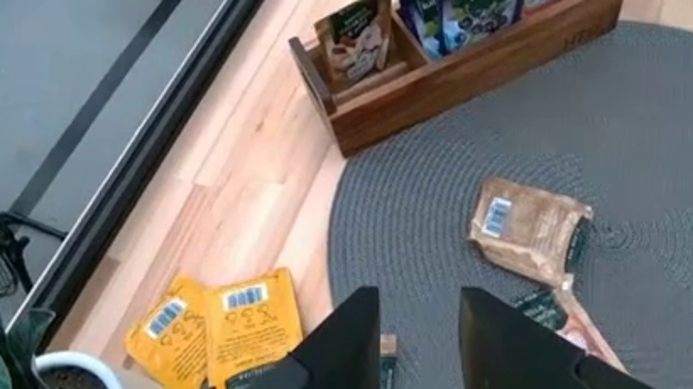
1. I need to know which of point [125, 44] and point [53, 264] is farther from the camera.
point [125, 44]
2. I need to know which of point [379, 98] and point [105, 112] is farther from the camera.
point [105, 112]
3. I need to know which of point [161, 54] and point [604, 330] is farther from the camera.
point [161, 54]
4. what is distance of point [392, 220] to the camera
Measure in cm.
about 38.6 centimetres
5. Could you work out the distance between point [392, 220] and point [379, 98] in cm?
about 8.5 centimetres
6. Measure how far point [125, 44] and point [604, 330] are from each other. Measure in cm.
about 183.1 centimetres
